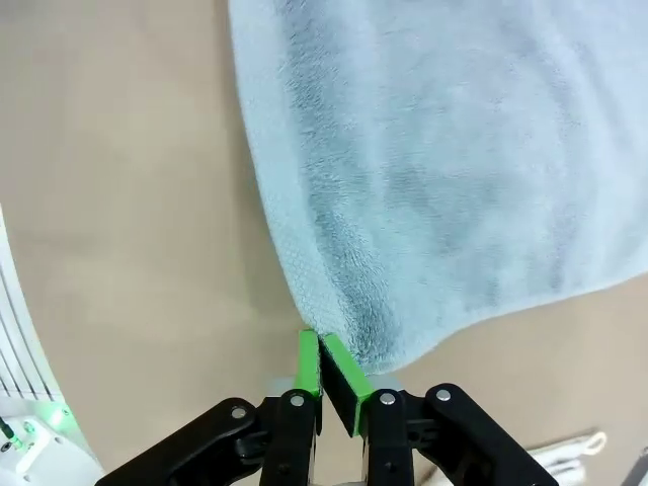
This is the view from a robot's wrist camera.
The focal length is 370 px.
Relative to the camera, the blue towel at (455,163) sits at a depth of 16.6cm.
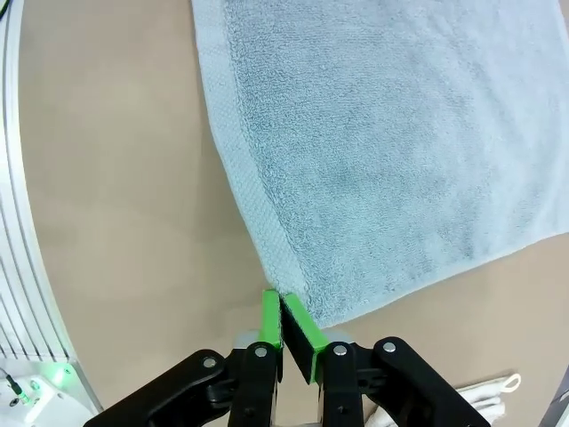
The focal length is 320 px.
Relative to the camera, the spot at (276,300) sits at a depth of 14.0cm.
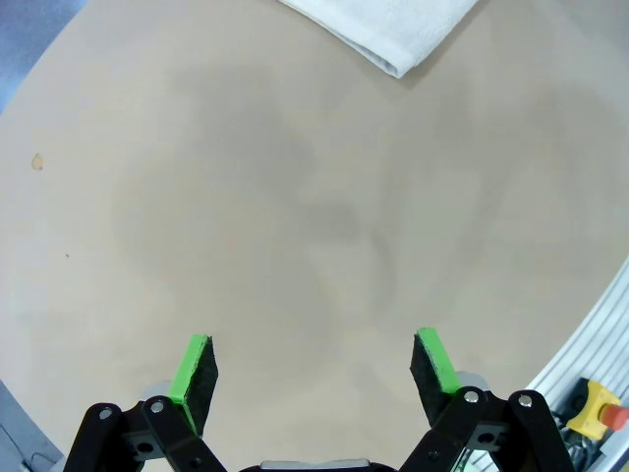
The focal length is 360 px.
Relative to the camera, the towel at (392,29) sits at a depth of 26.2cm.
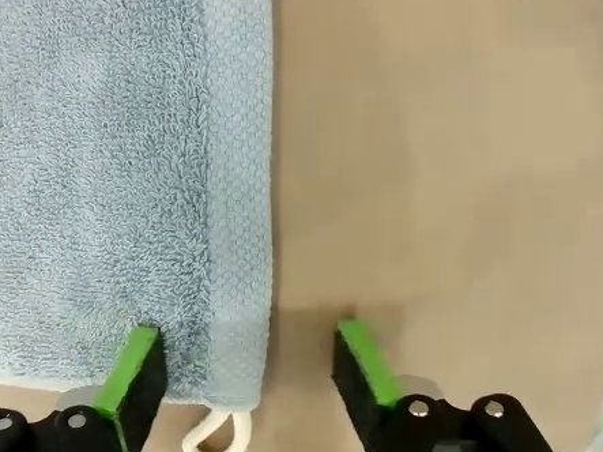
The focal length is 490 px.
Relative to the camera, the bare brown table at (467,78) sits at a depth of 12.9cm.
